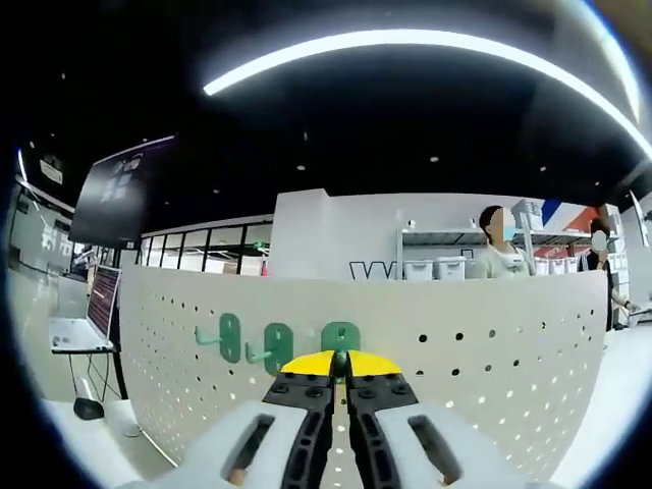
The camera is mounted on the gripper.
Is the separation between point (361, 273) and the camera under 2 m? -> no
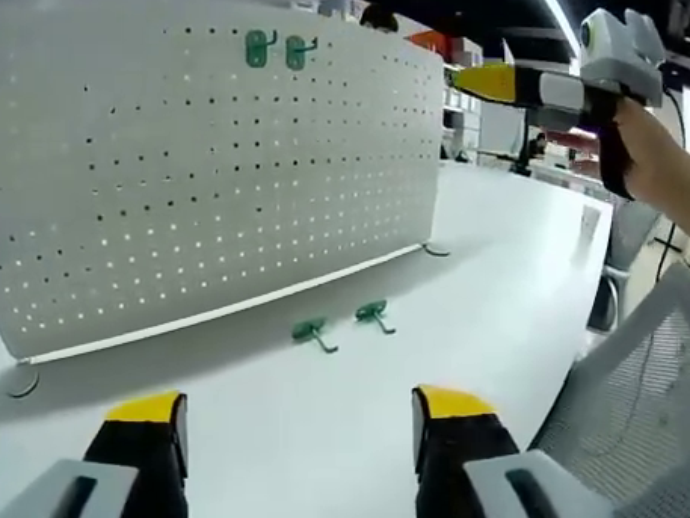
Is the separation between point (438, 447) and the camera under 0.03 m? -> no
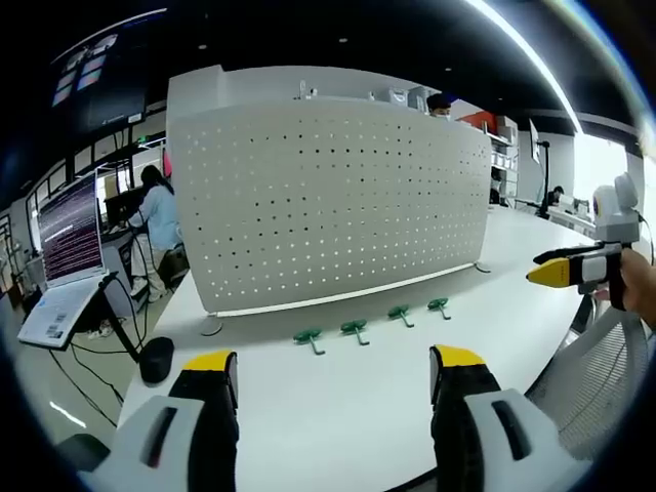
Is the separation between point (373, 154) and the camera under 0.74 m? -> yes
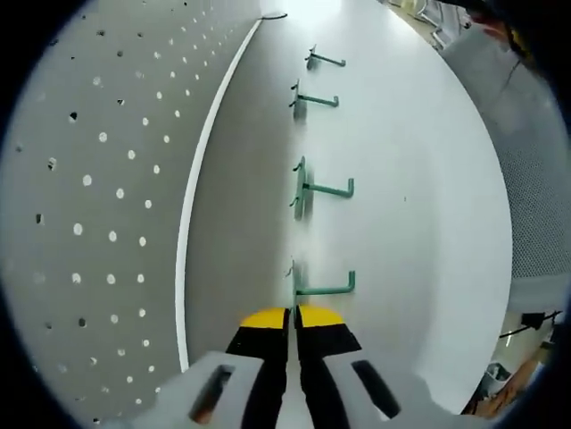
Is the separation between point (398, 146) and the camera under 0.3 m? -> yes
